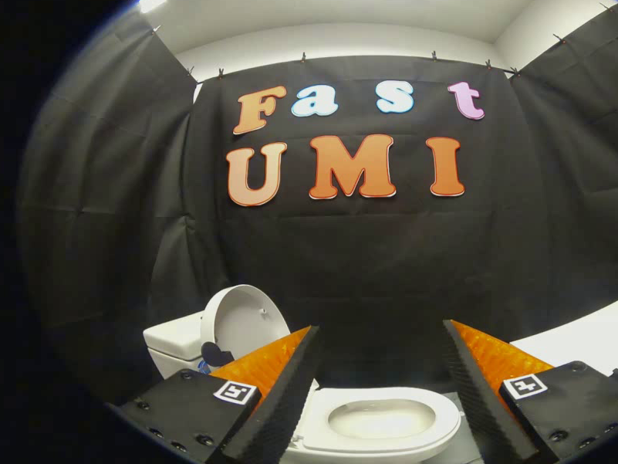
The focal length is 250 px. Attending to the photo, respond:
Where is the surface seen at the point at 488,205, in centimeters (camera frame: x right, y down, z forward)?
(82.9, -14.4, 95.9)

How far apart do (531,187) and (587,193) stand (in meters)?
0.337

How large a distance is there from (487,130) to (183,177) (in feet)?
5.500

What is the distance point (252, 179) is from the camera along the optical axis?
1236mm

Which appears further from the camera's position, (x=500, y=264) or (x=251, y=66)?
(x=251, y=66)

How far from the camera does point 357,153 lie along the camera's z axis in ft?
3.641

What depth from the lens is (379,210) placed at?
107.5cm

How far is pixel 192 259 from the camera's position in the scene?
50.06 inches

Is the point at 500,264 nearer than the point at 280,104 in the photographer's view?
Yes

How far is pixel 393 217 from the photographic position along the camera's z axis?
105.9 centimetres

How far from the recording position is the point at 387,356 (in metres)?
1.032

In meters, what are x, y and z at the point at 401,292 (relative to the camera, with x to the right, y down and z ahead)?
(0.396, 0.310, 1.033)

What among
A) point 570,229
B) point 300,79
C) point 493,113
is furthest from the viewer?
point 300,79

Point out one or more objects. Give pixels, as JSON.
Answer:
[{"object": "white ceramic toilet bowl", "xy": [382, 421]}, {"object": "white tank", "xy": [173, 344]}, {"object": "flat white countertop", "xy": [606, 344]}]

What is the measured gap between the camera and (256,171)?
123.3 cm

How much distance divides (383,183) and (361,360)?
0.975 m

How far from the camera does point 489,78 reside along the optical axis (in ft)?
3.295

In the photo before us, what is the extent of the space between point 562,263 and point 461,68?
1.486m
